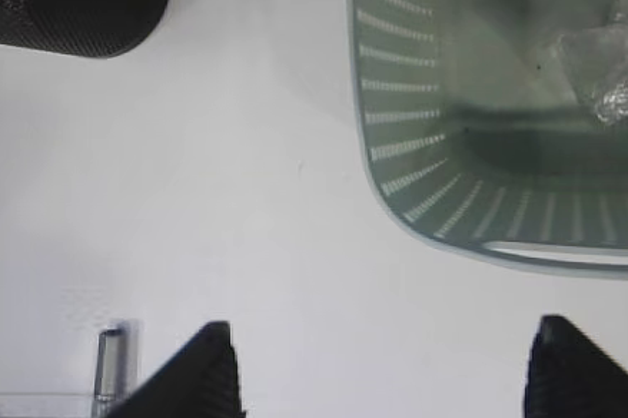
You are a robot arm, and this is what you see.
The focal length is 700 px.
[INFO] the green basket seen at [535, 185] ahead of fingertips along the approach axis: 6.6 inches
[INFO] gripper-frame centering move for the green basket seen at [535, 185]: 2.7 inches right / 1.9 inches down
